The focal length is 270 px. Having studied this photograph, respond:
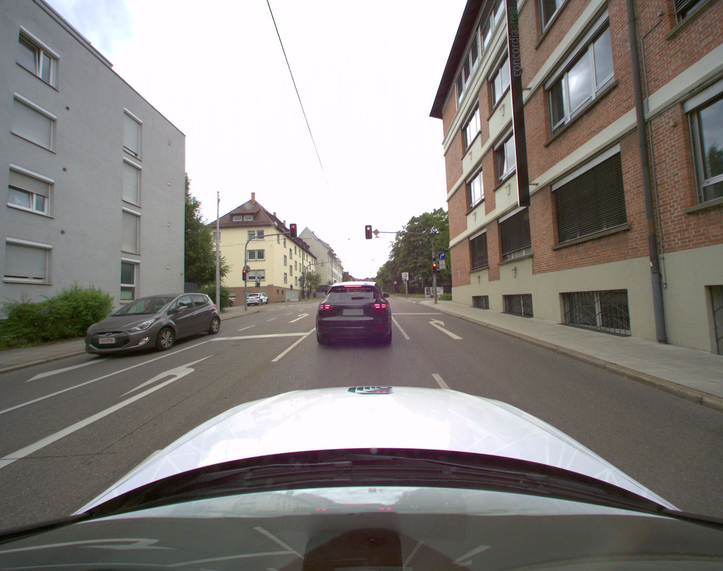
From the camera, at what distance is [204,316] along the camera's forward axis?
30.7ft

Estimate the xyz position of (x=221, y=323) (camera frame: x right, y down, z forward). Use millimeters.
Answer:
(-5682, 1521, 10561)

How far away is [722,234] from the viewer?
4.94 m

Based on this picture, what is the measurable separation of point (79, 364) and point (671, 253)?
44.3 ft

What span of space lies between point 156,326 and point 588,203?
12980 millimetres

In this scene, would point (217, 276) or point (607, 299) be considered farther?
point (217, 276)

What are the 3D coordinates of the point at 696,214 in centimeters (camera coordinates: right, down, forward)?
(647, -134, 530)

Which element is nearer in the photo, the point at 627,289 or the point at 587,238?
the point at 627,289

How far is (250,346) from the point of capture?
722cm

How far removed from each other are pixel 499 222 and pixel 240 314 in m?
16.3

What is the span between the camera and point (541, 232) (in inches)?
396

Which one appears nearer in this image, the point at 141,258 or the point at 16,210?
the point at 16,210

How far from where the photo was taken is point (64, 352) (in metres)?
7.65

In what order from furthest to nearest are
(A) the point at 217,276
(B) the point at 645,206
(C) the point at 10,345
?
(A) the point at 217,276
(C) the point at 10,345
(B) the point at 645,206

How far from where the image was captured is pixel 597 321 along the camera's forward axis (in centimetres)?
792

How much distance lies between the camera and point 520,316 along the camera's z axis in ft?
36.7

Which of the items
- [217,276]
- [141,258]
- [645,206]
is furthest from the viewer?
[217,276]

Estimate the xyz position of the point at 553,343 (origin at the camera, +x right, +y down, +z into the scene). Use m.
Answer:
(4.48, 1.40, 6.49)

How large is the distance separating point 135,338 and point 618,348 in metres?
11.7

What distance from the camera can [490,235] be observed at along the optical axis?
14196 millimetres

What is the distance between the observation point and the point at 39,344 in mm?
8513

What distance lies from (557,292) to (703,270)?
4.04 metres

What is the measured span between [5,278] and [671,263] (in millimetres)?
19823
